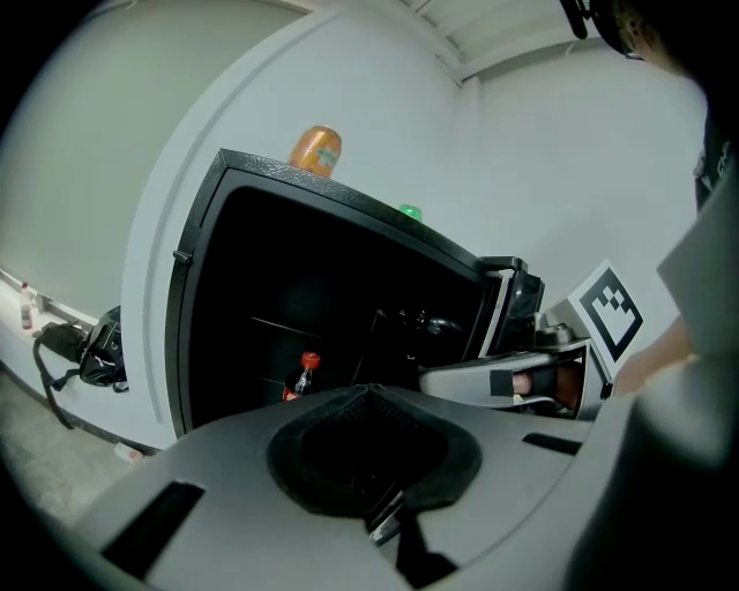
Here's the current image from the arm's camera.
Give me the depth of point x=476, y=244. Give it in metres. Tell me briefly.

Seen from the camera, point x=476, y=244 lies at a depth of 0.648 metres.

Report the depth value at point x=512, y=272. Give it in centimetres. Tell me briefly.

In this image, the depth of point x=512, y=272 is roughly 19.9 centimetres.

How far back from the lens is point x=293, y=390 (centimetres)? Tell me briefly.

The estimated depth of point x=293, y=390 from the camera is 25.6 centimetres.

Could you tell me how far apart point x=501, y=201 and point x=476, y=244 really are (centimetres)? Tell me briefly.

Measured in 3D, the distance from point x=501, y=201 to point x=476, y=244 is 22.5 centimetres.

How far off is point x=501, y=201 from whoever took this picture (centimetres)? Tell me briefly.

The camera sees point x=501, y=201 at a depth of 58.1 centimetres.

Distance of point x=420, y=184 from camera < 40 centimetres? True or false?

false

